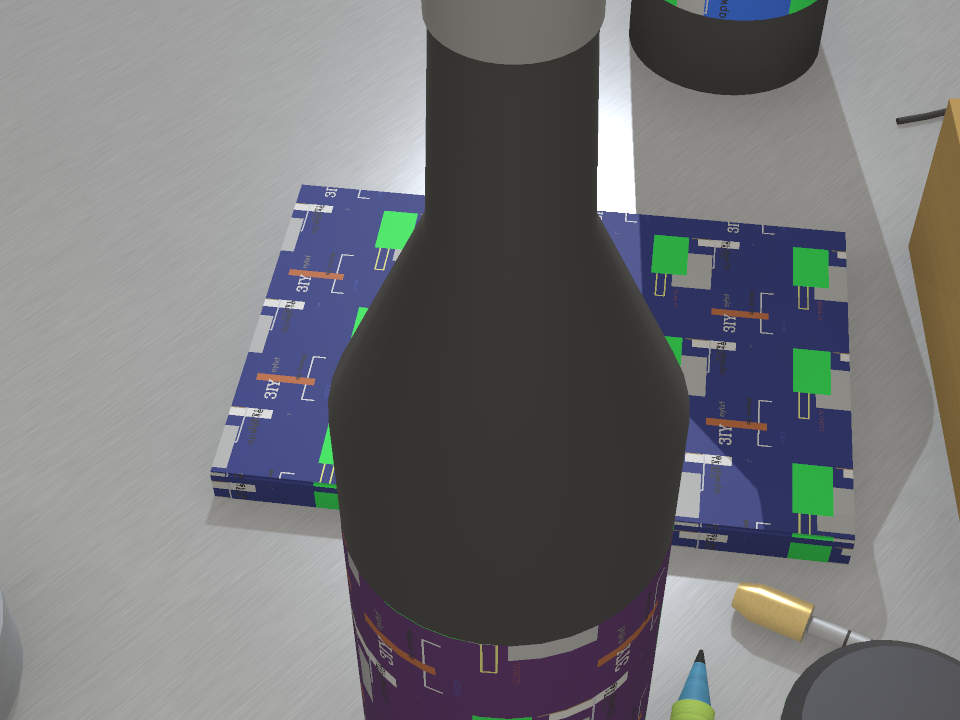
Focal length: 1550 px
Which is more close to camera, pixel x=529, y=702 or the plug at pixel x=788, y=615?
Pixel x=529, y=702
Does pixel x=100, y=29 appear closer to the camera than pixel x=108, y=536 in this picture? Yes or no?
No
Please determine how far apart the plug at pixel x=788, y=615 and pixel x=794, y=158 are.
23.8 cm
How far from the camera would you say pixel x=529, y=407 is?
28.7 cm
